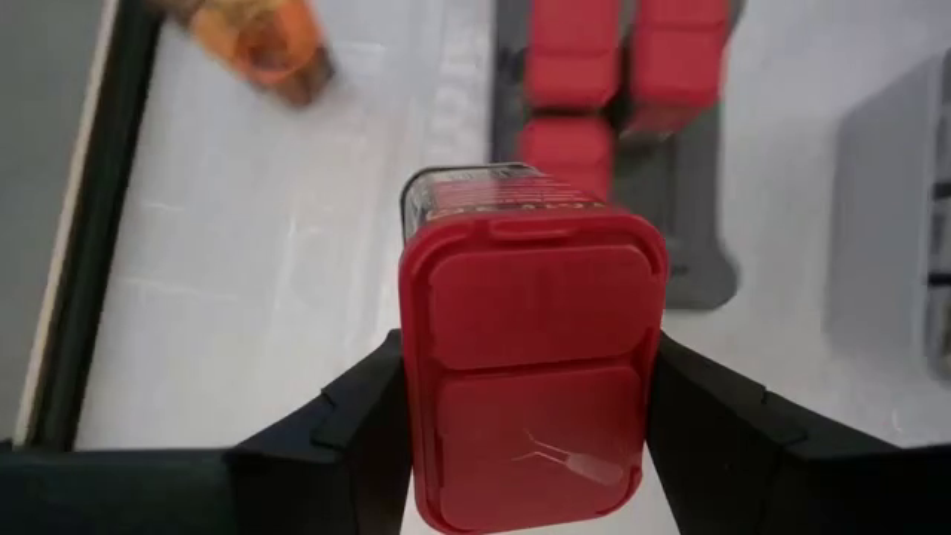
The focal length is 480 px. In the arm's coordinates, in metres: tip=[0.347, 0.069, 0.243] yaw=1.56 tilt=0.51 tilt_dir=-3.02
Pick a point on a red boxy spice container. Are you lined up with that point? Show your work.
Red boxy spice container: at (531, 370)
Going straight down, the gripper lands at: (525, 357)
Offset right in the image ≈ 0.001 m
Offset up in the image ≈ -0.002 m
Image right, in the arm's axes = (cos(yaw), sin(yaw)) = (cos(1.56), sin(1.56)) = (0.011, 1.000)
Image up, in the arm's axes = (-sin(yaw), cos(yaw)) = (-1.000, 0.011)
Move = offset right · image right + offset up · image up = 0.001 · (0.011, 1.000) + (-0.002) · (-1.000, 0.011) = (0.002, 0.001) m
New position = tip + move = (0.347, 0.069) + (0.002, 0.001) = (0.349, 0.070) m
Distance to move = √(0.002² + 0.001²) = 0.002 m
Lined up (within 0.02 m)? 0.002 < 0.02, so yes
